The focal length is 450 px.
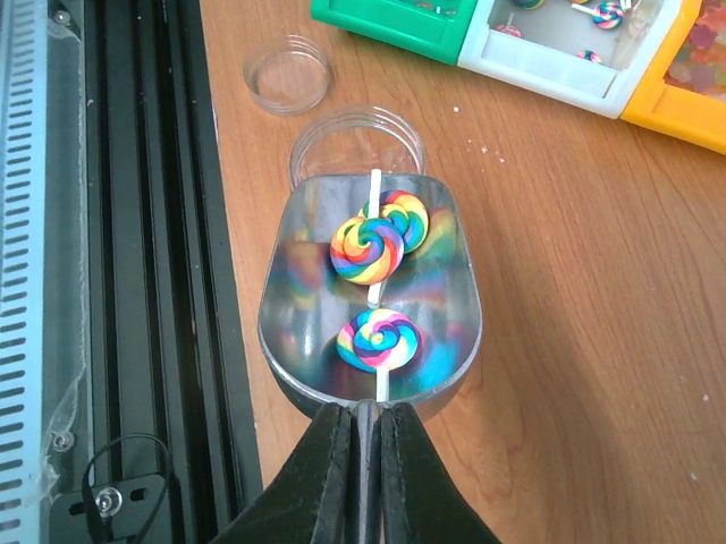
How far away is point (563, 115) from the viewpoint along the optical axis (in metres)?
0.34

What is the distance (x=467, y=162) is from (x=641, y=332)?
0.543ft

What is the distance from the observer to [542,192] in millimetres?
322

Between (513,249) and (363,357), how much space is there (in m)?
0.21

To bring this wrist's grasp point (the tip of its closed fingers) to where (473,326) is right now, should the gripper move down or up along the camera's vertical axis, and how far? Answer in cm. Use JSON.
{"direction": "up", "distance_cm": 2.0}

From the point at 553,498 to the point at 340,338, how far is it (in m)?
0.21

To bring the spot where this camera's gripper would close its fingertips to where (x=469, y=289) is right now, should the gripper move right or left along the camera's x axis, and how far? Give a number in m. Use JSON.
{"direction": "right", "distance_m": 0.028}

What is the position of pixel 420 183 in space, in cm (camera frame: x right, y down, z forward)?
(2.1, -3.2, 16.3)

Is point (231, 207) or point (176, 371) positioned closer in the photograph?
point (176, 371)

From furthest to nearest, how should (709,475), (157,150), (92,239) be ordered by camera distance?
1. (157,150)
2. (92,239)
3. (709,475)

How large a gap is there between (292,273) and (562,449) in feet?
0.73

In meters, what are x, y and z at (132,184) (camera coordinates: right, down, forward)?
(-0.174, -0.065, 0.331)

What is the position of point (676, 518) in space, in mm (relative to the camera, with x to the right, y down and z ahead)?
(181, 144, 255)

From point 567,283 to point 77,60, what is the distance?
42.6 cm

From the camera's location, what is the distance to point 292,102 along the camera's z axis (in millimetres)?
349

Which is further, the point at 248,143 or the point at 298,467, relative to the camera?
the point at 248,143

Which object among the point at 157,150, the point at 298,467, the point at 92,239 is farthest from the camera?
the point at 157,150

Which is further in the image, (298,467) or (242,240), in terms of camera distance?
(242,240)

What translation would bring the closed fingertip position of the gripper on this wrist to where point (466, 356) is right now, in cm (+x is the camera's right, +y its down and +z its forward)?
(2.4, -1.3, 1.1)

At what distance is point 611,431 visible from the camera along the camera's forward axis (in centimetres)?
27.1

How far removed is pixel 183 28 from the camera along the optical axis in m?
0.38

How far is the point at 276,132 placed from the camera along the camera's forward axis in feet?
1.12

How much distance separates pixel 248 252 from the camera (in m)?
0.31

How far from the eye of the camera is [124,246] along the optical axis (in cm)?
31.5

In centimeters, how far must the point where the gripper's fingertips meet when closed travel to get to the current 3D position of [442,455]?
19.6

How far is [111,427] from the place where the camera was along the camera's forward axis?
275mm

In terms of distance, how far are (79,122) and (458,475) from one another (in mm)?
380
